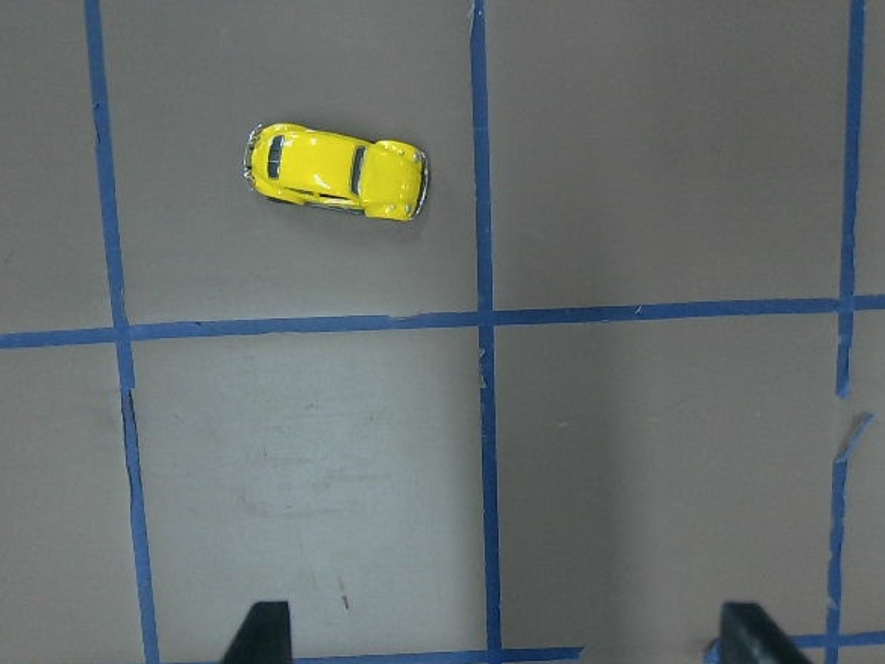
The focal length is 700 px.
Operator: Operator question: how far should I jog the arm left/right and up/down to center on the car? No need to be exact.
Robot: 0.10 meters left; 0.15 meters up
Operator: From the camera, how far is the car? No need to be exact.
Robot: 0.44 meters
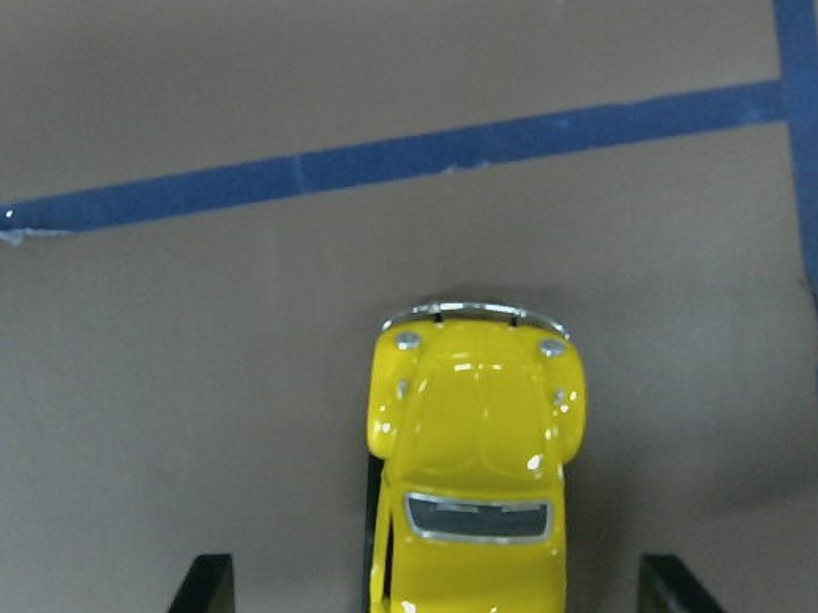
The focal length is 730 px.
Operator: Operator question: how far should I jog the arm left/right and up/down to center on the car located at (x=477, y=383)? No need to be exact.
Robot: 0.01 meters right; 0.04 meters up
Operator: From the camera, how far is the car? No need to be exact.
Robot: 0.16 meters
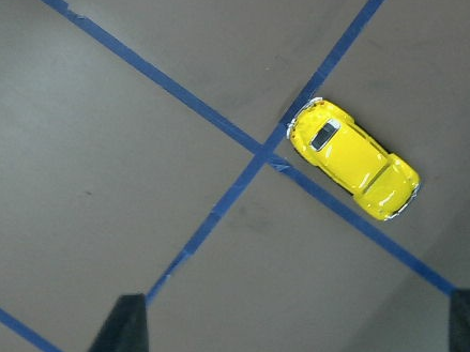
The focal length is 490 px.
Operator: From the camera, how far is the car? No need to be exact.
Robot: 0.37 meters
